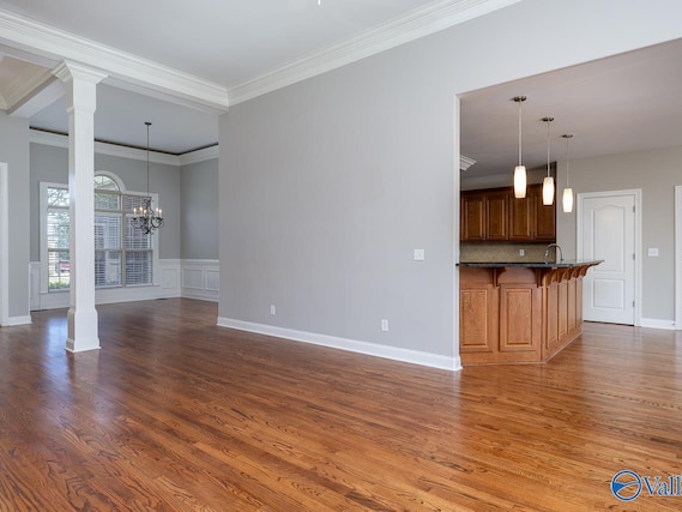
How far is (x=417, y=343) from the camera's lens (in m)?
4.31

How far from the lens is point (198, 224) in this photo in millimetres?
10015

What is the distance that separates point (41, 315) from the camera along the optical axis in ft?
24.6

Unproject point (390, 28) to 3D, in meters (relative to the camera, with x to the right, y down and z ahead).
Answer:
(0.49, -2.28, 4.31)

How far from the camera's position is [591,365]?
14.1ft

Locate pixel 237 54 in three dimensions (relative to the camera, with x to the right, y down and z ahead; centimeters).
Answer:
(-119, -231, 497)

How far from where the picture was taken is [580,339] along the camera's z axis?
5.58 meters

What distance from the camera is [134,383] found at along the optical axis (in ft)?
12.2

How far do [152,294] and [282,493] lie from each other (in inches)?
353

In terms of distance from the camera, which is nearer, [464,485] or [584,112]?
[464,485]

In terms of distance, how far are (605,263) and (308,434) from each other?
20.8 feet

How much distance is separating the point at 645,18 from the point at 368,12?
2251mm

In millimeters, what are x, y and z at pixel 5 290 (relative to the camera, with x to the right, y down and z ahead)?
(-5061, 524, 6543)

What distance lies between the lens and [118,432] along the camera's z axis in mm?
2699

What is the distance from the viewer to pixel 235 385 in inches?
144

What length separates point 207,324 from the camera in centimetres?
663

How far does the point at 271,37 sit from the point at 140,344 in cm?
382

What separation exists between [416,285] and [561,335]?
6.64ft

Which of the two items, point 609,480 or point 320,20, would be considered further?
point 320,20

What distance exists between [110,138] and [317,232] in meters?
6.00

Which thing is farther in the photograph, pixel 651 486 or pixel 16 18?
pixel 16 18

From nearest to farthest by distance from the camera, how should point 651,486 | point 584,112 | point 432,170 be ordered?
point 651,486
point 432,170
point 584,112

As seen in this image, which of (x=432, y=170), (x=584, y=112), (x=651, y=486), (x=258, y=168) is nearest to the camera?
(x=651, y=486)
